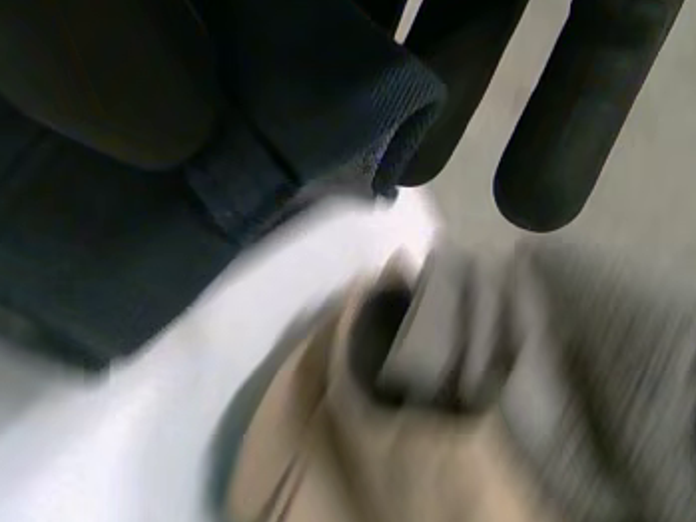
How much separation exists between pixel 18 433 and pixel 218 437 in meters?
0.098

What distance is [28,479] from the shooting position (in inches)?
9.33

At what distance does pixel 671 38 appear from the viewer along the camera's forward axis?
0.583 meters

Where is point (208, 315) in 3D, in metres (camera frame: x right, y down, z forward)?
(-0.061, 0.024, 0.345)

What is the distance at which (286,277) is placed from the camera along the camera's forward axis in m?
0.417

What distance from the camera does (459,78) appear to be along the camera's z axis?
141 mm

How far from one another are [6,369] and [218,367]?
0.358ft

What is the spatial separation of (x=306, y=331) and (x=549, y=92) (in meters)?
0.302

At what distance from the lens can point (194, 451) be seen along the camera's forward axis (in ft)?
1.009

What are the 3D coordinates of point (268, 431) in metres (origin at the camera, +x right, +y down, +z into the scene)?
(-0.028, 0.060, 0.281)

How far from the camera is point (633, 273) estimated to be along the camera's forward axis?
647 mm

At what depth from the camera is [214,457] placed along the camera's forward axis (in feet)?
1.042

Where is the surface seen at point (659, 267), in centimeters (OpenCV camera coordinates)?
(24.6, 0.5, 64.1)

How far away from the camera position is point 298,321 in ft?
1.357

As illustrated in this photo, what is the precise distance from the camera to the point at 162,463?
290 mm

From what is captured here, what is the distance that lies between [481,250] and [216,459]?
1.336 feet
